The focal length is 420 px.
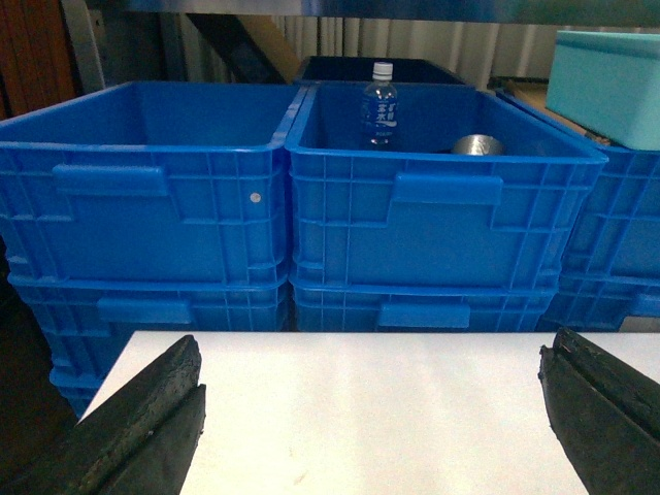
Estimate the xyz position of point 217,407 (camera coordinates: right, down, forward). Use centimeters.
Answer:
(-11.5, 14.2, 39.3)

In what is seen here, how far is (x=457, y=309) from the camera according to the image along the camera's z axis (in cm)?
47.4

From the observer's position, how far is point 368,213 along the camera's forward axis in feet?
1.396

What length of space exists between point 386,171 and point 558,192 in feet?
0.579

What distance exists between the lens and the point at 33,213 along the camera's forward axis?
41.8 cm

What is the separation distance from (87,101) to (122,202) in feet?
0.930

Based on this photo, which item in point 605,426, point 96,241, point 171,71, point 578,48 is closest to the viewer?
point 605,426

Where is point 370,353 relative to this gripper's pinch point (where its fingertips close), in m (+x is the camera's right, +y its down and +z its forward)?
(0.026, 0.082, 0.358)

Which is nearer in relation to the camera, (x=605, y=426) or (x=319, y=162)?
(x=605, y=426)

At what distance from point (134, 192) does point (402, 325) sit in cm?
31.5

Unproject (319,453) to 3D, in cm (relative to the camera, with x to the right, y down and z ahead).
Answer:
(-1.7, 16.6, 35.3)

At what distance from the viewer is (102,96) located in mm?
621

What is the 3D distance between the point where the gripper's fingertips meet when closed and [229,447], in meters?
0.310

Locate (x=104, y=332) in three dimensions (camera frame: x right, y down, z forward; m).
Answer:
(-0.282, 0.090, 0.499)

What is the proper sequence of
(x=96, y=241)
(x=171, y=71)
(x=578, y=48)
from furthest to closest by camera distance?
(x=171, y=71), (x=578, y=48), (x=96, y=241)

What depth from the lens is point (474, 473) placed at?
1.115ft

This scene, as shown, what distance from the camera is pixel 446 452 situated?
0.357 m

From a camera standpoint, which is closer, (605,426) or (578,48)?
(605,426)

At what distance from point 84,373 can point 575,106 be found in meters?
0.724

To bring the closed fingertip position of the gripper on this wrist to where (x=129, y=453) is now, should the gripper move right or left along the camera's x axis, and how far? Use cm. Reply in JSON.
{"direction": "left", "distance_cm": 4.7}

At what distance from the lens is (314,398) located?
0.405m

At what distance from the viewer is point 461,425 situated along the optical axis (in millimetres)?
380

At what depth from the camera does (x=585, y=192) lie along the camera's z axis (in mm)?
420

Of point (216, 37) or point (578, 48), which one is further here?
point (216, 37)

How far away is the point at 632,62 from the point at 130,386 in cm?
52.6

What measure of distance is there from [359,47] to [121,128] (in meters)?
1.373

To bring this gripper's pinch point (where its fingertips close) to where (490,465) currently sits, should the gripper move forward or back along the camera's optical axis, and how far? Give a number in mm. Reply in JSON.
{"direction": "forward", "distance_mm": 246}
